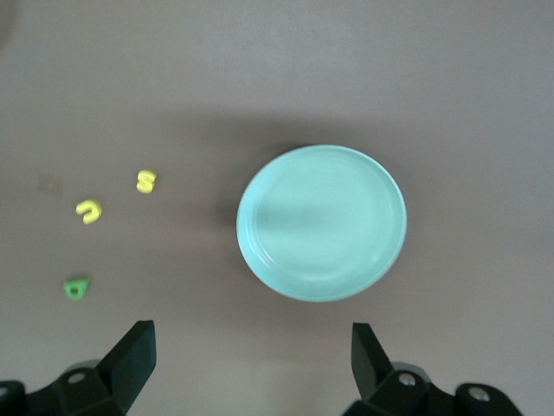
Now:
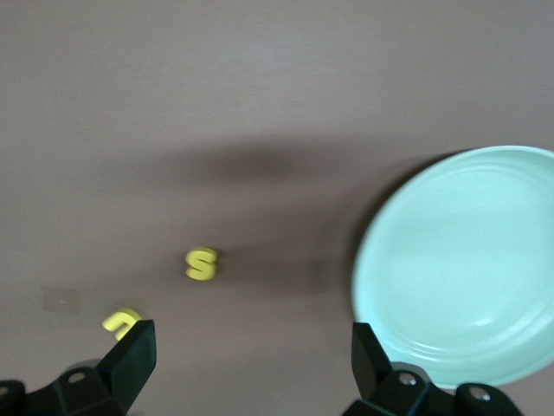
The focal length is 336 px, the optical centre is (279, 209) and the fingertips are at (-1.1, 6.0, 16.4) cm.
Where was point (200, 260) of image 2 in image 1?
[144, 179]
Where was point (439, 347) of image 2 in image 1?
[293, 272]
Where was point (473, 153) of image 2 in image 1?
[316, 148]
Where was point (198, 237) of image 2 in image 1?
[146, 163]
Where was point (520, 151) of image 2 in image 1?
[348, 151]
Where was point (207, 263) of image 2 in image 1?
[149, 182]
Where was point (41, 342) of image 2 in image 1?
[32, 212]
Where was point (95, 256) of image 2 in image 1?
[77, 161]
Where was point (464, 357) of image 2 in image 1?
[308, 282]
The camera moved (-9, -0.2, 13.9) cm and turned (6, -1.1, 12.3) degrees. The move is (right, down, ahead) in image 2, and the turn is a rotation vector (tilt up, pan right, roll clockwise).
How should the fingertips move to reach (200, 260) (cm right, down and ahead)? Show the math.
Match in image 1: (144, 179)
Lens distortion: small
With the camera's turn undone = (144, 179) rotated by (-6, 1.1, -12.3) degrees = (152, 243)
Parallax in x = 152 - 200 = -48 px
Pixels from centre = 152 - 279 = -127 px
Depth = (focal length · move right - pixels from centre · move ahead) / parallax = (336 · (-9) - (-127) · 13.9) / (-48) = (-3024 - (-1765.3)) / (-48) = -1258.7 / (-48) = 26.2 cm
Right of the camera = (x - centre x) · depth / focal length = (200 - 279) · 26.2 / 336 = -6.2 cm
Down from the camera = (y - centre y) · depth / focal length = (260 - 209) · 26.2 / 336 = 4.0 cm
From the fingertips = (right, down, depth) - fingertips = (-6.2, 4.0, 26.2) - (-1.1, 6.0, 16.4) = (-5.1, -2.0, 9.8) cm
Between the fingers? no
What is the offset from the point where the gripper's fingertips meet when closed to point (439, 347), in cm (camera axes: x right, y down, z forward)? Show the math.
Match in image 1: (293, 272)
Lens distortion: small
With the camera's turn undone = (293, 272) rotated by (-6, 1.1, -12.3) degrees = (317, 304)
Parallax in x = 317 - 439 = -122 px
Pixels from centre = 317 - 279 = 38 px
Depth = (focal length · move right - pixels from centre · move ahead) / parallax = (336 · (-9) - 38 · 13.9) / (-122) = (-3024 - 528.2) / (-122) = -3552.2 / (-122) = 29.1 cm
Right of the camera ≈ 14.0 cm
Down from the camera ≈ 12.1 cm
From the fingertips = (right, down, depth) - fingertips = (14.0, 12.1, 29.1) - (-1.1, 6.0, 16.4) = (15.1, 6.1, 12.7) cm
Between the fingers? no
